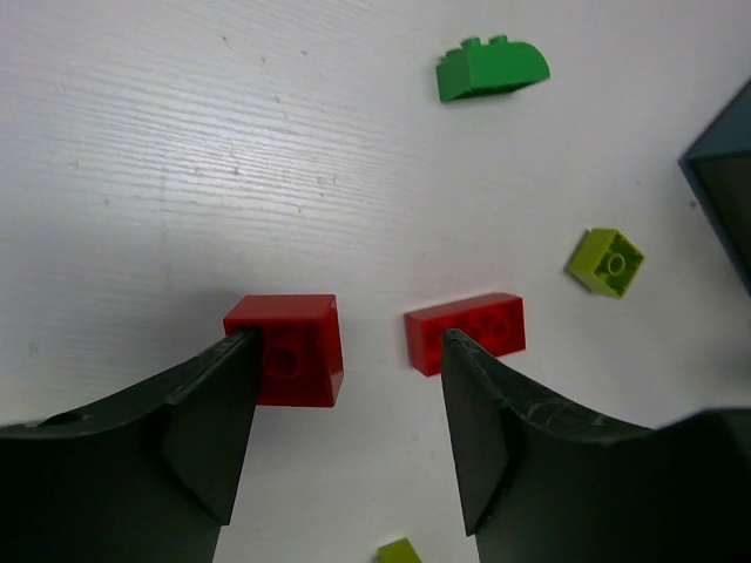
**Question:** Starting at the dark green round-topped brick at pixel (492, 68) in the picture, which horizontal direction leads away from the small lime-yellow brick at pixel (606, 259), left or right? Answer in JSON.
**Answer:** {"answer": "left"}

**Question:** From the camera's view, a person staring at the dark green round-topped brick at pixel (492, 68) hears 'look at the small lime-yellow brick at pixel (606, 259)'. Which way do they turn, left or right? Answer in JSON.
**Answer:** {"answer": "right"}

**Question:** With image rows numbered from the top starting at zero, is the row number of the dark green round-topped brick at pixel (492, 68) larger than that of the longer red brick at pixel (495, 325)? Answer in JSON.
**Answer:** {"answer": "no"}

